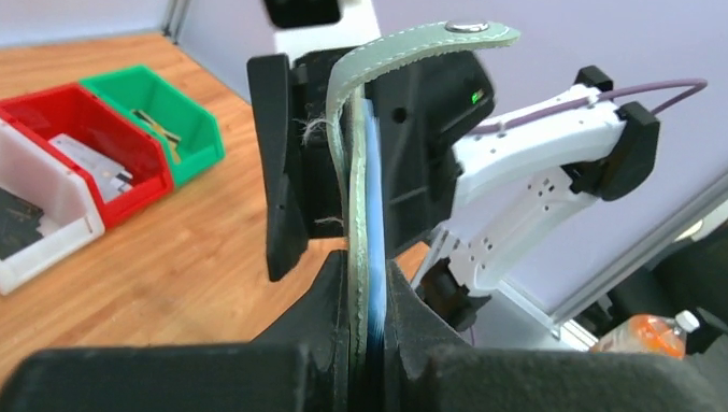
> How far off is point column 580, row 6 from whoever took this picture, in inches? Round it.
28 inches
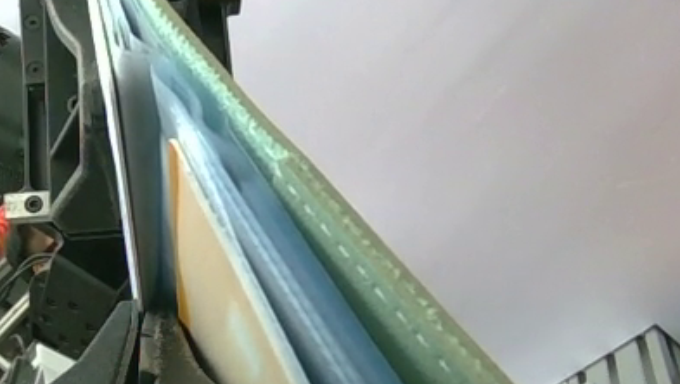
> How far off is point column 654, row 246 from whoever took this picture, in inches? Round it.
25 inches
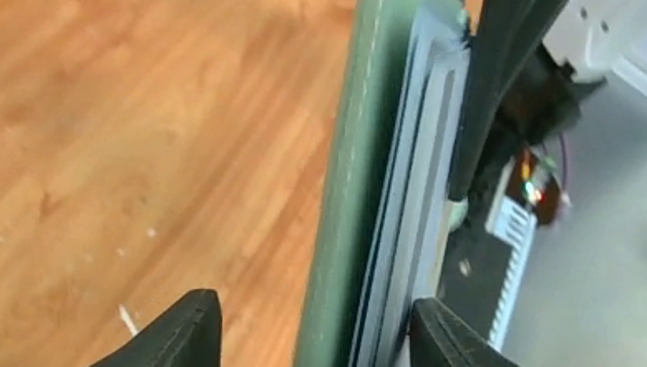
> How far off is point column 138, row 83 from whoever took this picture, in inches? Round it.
22 inches
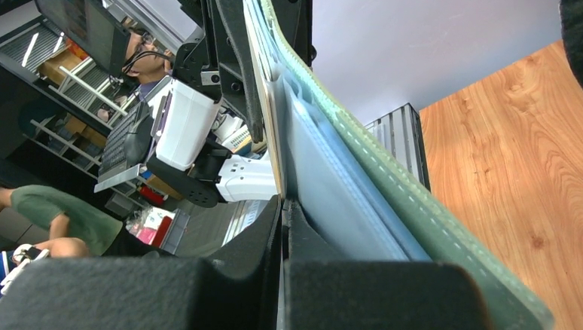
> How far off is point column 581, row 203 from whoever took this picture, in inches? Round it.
14 inches
